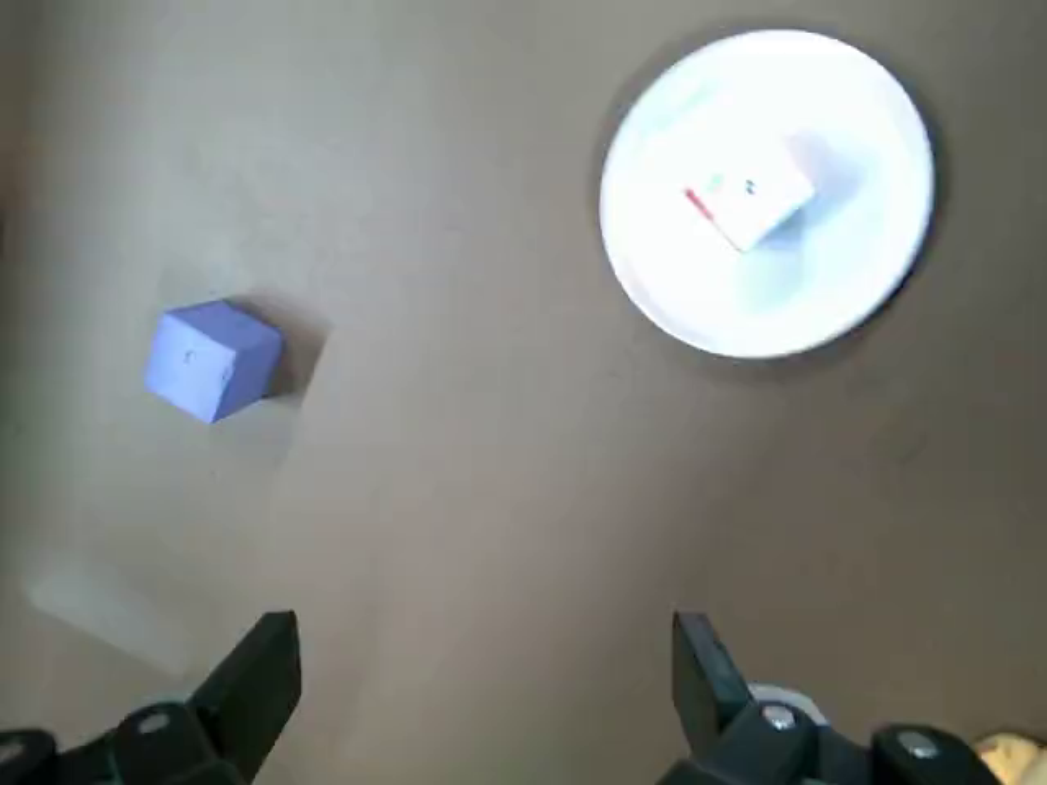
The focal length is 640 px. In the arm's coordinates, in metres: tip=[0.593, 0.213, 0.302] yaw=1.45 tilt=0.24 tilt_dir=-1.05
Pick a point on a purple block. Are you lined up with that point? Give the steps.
Purple block: pixel (213, 358)
Going straight down, the gripper lands at: (595, 366)
Gap right in the picture ≈ -0.253 m
Gap up in the picture ≈ 0.010 m
Picture right, in the arm's axes = (cos(yaw), sin(yaw)) = (cos(1.45), sin(1.45)) = (0.121, 0.993)
Picture up, in the arm's axes = (-sin(yaw), cos(yaw)) = (-0.993, 0.121)
Move = gap right × picture right + gap up × picture up = -0.253 × (0.121, 0.993) + 0.010 × (-0.993, 0.121) = (-0.041, -0.250) m
Goal = tip + move = (0.593, 0.213) + (-0.041, -0.250) = (0.552, -0.037) m
Distance to move = √((-0.041)² + (-0.250)²) = 0.253 m
Lined up (within 0.02 m)? 0.253 ≥ 0.02, so no
